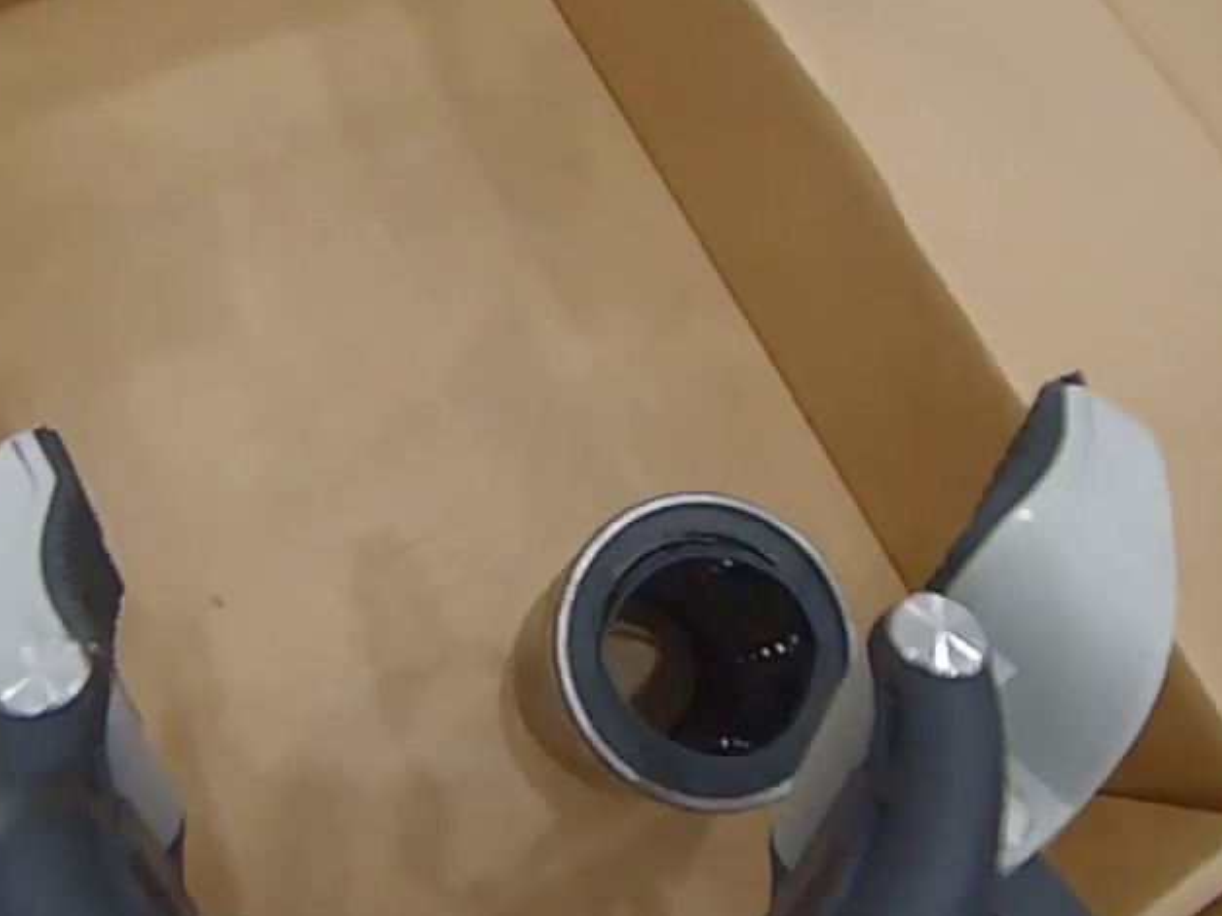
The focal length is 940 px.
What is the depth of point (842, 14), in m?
0.217
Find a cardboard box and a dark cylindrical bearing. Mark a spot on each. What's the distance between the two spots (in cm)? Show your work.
Cardboard box: pixel (435, 104), depth ≈ 26.4 cm
Dark cylindrical bearing: pixel (687, 653), depth ≈ 20.4 cm
Offset in the image plane ≈ 15.2 cm
Depth offset = 26.4 − 20.4 = 6.0 cm
Distance = √(offset in the image plane² + depth offset²) = √(15.2² + 6.0²) = 16.3 cm
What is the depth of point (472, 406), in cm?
23.6
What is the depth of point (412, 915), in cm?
19.8
